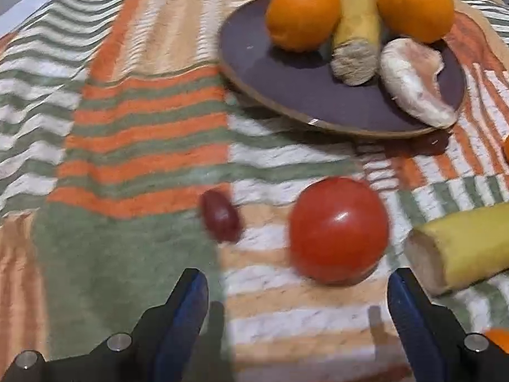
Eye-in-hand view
Q: In the camera view, which way is the red tomato seen at (338, 238) from the dark red grape: left or right?
A: Right.
Q: To bring the pale fruit wedge to the red tomato seen at (338, 238), is the motion to the right or to the left in the image?
A: Left.
Q: Horizontally in the photo, is the path from the dark plate seen at (277, 79) to the pale fruit wedge to the right or to the left?
A: Right.
